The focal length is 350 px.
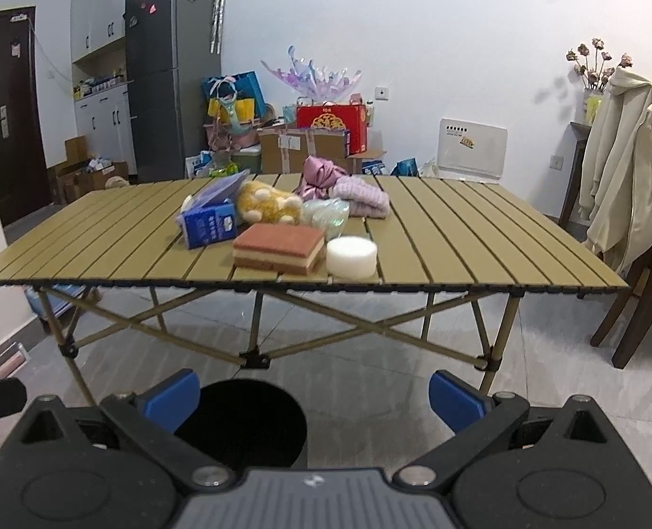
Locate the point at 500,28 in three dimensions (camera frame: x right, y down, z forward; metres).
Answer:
(1.070, -1.470, 1.609)

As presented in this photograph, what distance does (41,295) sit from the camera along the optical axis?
18.95 inches

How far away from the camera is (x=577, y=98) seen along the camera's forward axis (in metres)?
1.59

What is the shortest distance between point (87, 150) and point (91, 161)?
337 millimetres

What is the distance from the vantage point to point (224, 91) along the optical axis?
6.863 feet

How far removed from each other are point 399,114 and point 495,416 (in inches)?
91.23

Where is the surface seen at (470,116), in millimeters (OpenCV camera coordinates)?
(901, -941, 1945)

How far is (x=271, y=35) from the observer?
2.14 meters

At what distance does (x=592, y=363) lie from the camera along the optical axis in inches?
35.82

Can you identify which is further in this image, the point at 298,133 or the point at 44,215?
the point at 44,215

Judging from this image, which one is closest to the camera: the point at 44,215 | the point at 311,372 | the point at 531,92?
the point at 311,372

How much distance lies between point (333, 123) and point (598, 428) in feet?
6.47

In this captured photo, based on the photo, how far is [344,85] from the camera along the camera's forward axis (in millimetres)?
2068

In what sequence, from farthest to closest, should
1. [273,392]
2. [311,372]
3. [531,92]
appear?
[531,92]
[311,372]
[273,392]

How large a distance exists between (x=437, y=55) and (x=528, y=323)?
1684mm

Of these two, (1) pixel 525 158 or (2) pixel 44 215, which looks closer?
(1) pixel 525 158

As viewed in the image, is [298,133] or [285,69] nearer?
[298,133]

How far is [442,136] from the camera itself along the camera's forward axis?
2.06 meters

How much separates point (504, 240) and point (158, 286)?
1.702 ft

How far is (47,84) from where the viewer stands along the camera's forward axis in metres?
2.30

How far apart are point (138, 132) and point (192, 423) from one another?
2.45 m

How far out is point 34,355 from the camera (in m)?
0.91

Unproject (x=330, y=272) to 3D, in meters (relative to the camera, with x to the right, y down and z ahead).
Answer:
(0.005, 0.010, 0.419)
